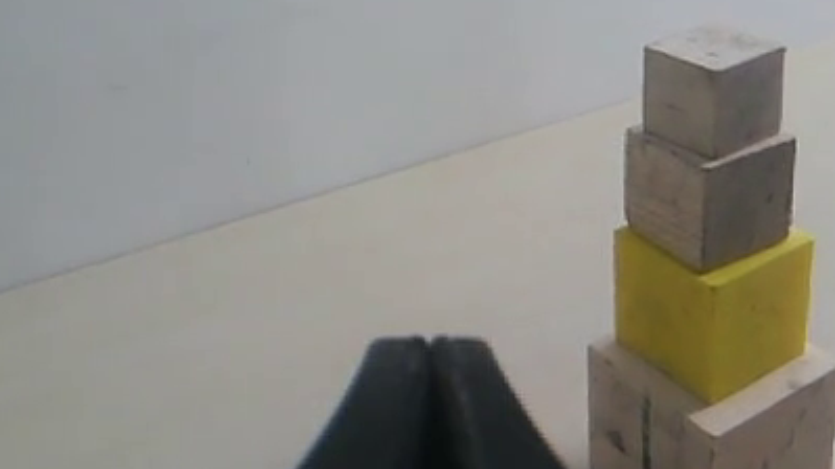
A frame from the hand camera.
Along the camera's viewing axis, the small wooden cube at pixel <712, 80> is 39.2 centimeters out.
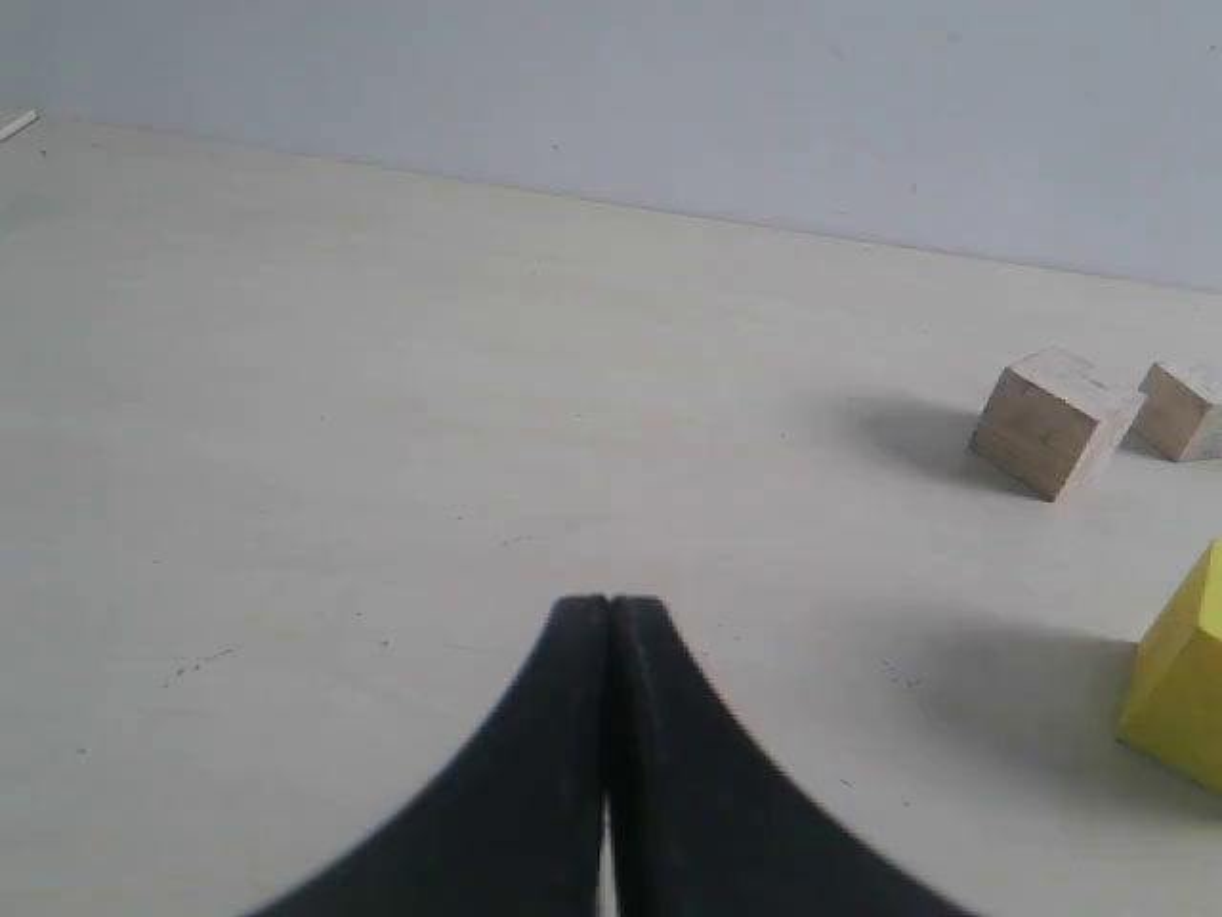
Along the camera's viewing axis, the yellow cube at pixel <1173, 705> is 32.6 centimeters out.
